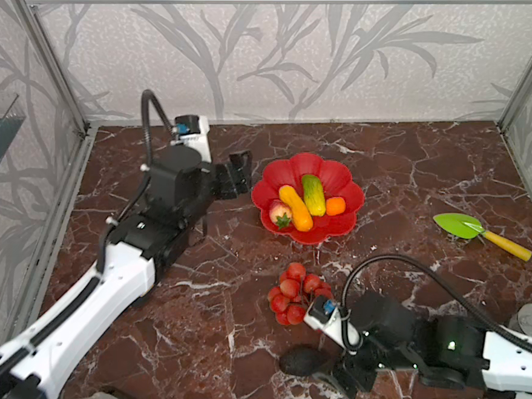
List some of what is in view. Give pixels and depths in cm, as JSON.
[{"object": "green-yellow fake cucumber", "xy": [313, 188], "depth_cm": 104.4}]
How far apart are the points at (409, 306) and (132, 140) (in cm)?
80.3
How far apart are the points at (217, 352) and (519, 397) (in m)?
0.511
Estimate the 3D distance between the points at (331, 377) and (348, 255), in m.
0.352
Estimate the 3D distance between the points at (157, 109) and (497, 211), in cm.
84.0
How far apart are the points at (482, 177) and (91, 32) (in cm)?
102.3
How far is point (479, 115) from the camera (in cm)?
127.7
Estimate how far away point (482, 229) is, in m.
1.002
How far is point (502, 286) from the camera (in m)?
0.948
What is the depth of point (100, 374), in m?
0.824
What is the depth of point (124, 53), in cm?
110.0
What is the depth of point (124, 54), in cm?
110.4
